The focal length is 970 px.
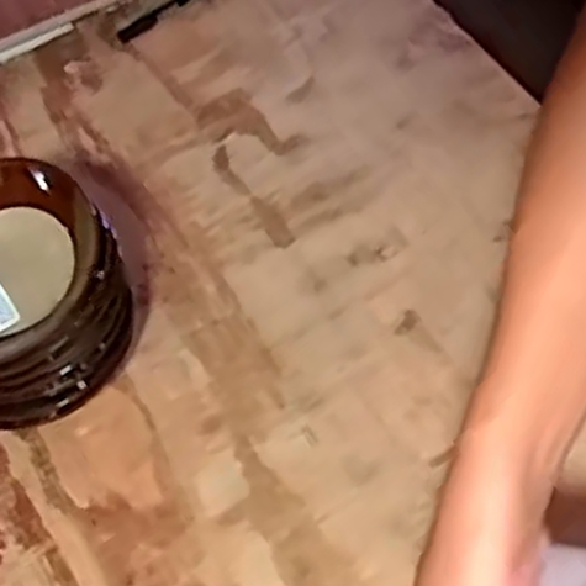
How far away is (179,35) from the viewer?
1.031m

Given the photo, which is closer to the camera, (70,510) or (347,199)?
(70,510)

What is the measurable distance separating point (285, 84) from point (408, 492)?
1.447ft

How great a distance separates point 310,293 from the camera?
2.748ft

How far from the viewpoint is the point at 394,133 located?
0.938 m

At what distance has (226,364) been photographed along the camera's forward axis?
810 millimetres

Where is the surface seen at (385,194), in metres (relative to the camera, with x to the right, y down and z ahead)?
(0.086, -0.092, 0.897)

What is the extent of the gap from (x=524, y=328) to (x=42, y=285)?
425 millimetres

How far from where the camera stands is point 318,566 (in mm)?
721

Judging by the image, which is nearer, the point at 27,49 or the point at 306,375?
the point at 306,375

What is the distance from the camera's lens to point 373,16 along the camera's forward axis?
3.362 ft

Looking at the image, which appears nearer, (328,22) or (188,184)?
(188,184)

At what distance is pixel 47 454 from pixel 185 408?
0.113 m

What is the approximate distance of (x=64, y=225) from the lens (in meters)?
0.728

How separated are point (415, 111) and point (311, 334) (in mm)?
273

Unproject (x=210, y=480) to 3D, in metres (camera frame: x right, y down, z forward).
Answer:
(-0.063, 0.143, 0.763)

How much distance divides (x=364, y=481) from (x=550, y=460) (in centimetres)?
32.2

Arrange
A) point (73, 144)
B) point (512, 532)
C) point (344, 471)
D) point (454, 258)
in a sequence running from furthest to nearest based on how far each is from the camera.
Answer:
point (73, 144), point (454, 258), point (344, 471), point (512, 532)

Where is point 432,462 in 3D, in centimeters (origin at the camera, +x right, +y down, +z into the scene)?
(10.8, 13.0, 76.1)

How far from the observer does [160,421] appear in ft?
2.595

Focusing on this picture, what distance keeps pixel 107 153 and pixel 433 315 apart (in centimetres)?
36.7

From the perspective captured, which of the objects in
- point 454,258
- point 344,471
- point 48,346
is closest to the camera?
point 48,346

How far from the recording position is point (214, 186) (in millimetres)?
916
